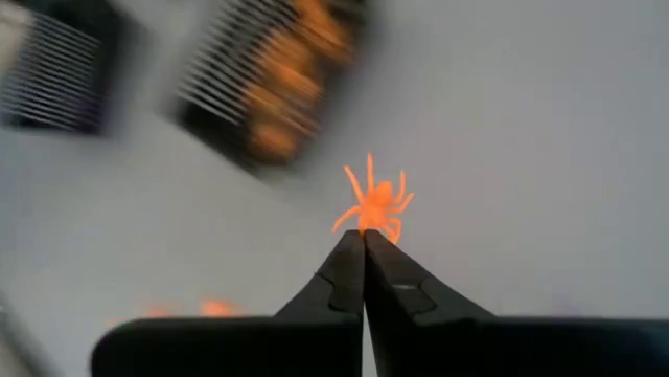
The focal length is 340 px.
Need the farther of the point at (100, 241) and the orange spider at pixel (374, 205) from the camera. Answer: the point at (100, 241)
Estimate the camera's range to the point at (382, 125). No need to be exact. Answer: 25 cm
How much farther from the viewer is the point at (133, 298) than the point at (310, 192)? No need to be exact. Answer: 6 cm
